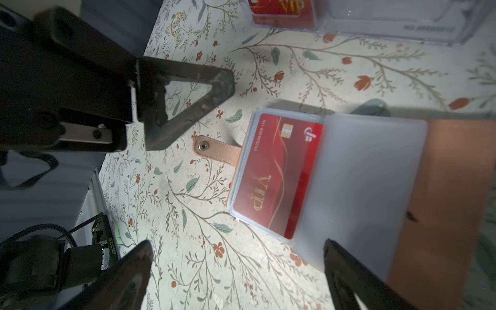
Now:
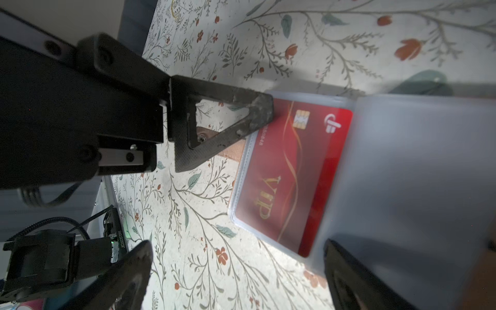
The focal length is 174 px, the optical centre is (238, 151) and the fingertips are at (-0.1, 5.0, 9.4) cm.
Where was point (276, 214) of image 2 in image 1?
[267, 206]
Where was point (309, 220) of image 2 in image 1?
[293, 209]
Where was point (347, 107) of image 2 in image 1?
[320, 122]
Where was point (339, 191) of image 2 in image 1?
[315, 187]
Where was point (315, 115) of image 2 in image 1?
[297, 128]
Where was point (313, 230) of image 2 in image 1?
[296, 217]
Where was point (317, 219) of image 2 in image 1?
[298, 208]
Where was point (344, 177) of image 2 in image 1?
[318, 177]
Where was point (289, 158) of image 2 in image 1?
[278, 161]
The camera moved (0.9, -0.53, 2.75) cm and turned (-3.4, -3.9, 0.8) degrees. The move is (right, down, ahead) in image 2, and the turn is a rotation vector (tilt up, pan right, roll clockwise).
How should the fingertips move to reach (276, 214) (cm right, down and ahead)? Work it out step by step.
Match in image 1: (267, 206)
Lens distortion: small
Corrected for the turn = (267, 206) rotated by (3.4, 3.9, -0.8) degrees = (279, 195)
Shift in y = 195 - 214 = -19 px
Pixels from centre = 195 - 151 = 44 px
Depth = (focal length · move down - pixels from centre · move ahead) / shift = (174 · (-0.53) - 44 · 2.75) / (-19) = (-92.22 - 121) / (-19) = -213.22 / (-19) = 11.2 cm
Right of the camera ≈ 2.4 cm
Down from the camera ≈ 3.8 cm
Offset = (right, down, depth) - fingertips = (2.4, 3.8, 11.2) - (-0.1, 5.0, 9.4) = (2.5, -1.2, 1.8) cm
If I closed now, would that point be between the fingertips? no
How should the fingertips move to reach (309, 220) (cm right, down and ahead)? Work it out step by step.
Match in image 1: (293, 209)
Lens distortion: small
Corrected for the turn = (293, 209) rotated by (3.4, 3.9, -0.8) degrees = (306, 198)
Shift in y = 198 - 220 = -22 px
Pixels from centre = 198 - 151 = 47 px
Depth = (focal length · move down - pixels from centre · move ahead) / shift = (174 · (-0.53) - 47 · 2.75) / (-22) = (-92.22 - 129.25) / (-22) = -221.47 / (-22) = 10.1 cm
Right of the camera ≈ 4.1 cm
Down from the camera ≈ 3.8 cm
Offset = (right, down, depth) - fingertips = (4.1, 3.8, 10.1) - (-0.1, 5.0, 9.4) = (4.2, -1.2, 0.7) cm
If I closed now, would that point be between the fingertips? maybe
